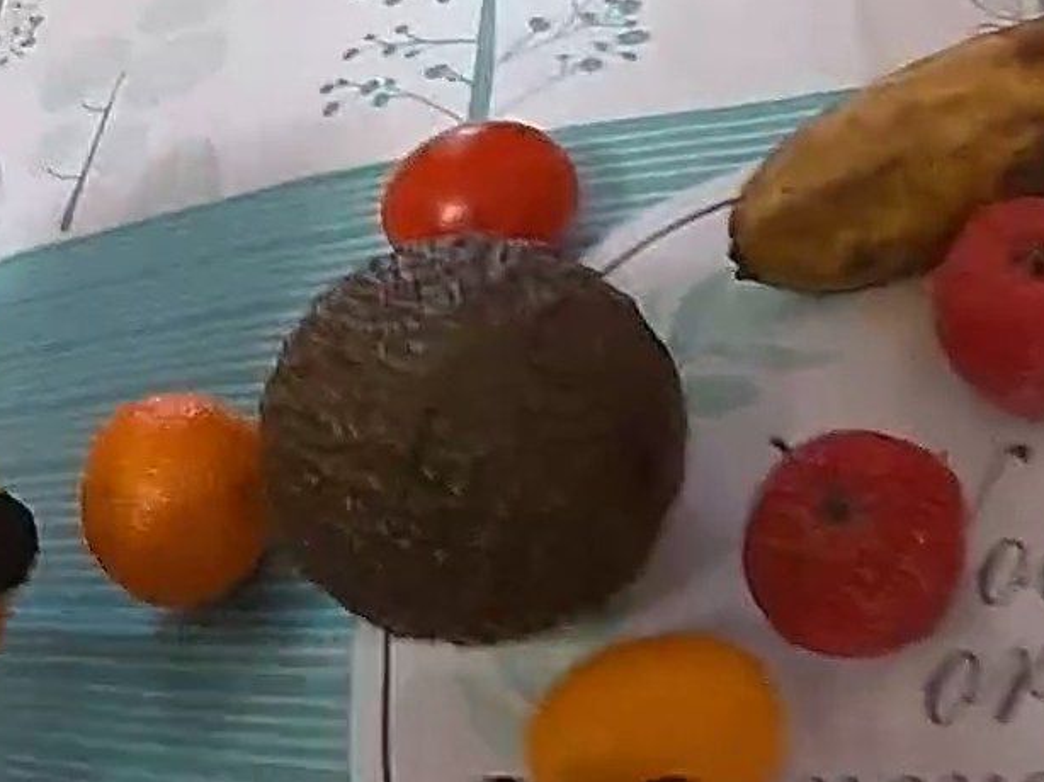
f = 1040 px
[request] Grasp planning: width of the avocado at pixel (470,422)? Roughly is fine.
[reply] That'd be about 60 millimeters.
[request] At what distance from the camera does the small orange fruit at pixel (167,492) appear? Roughly is fine.
[reply] It's about 171 millimeters away.
[request] Tell me the distance from the viewpoint to the avocado at pixel (470,422). Roughly is fine.
[reply] 127 millimeters or so.
